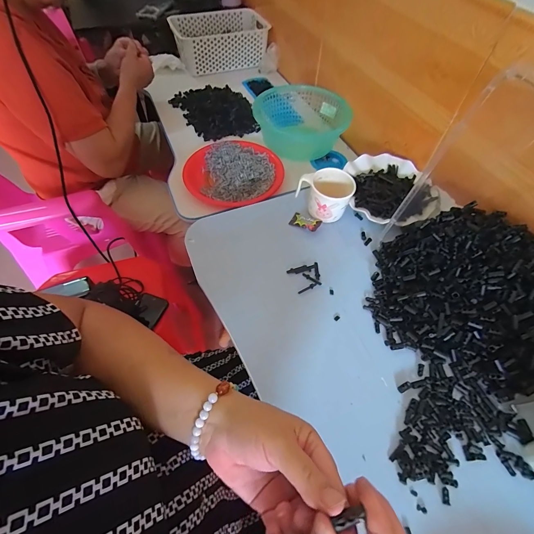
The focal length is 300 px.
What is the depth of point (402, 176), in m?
0.562
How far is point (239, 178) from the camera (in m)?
0.687
